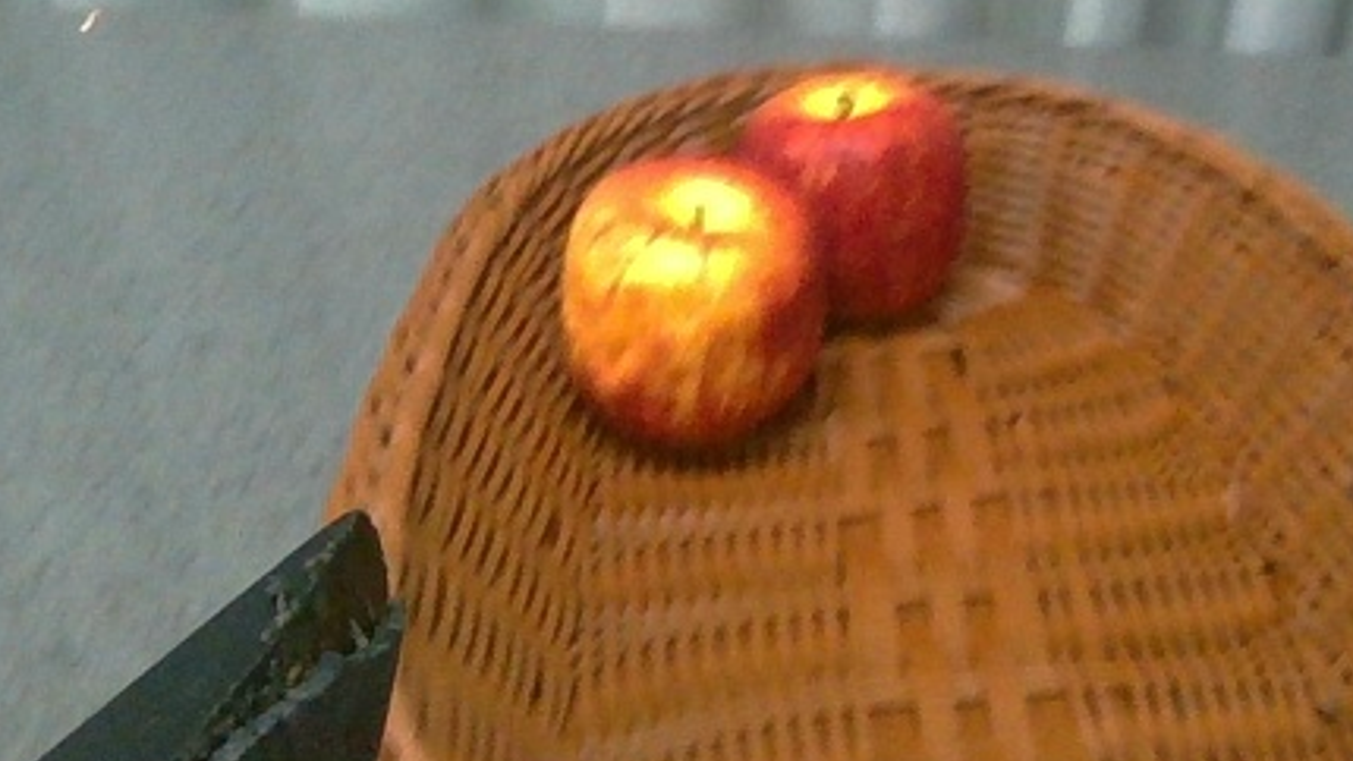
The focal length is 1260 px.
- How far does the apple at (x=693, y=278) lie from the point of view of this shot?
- 11.6 inches
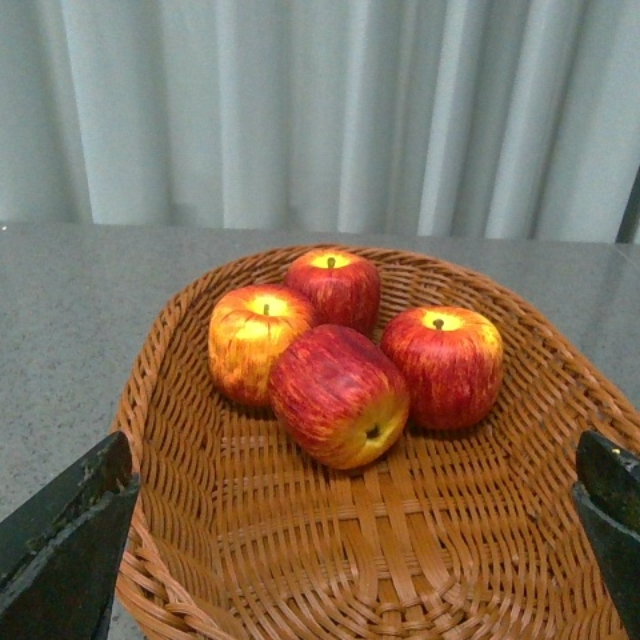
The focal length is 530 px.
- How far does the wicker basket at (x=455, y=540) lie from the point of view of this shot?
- 9.9 inches
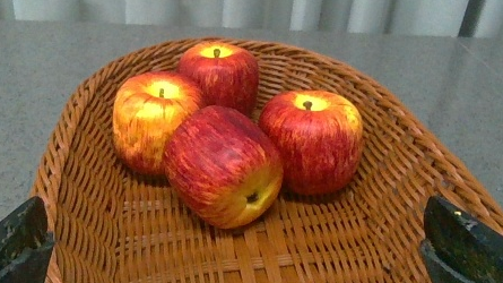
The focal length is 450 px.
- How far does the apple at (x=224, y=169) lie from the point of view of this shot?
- 10.0 inches
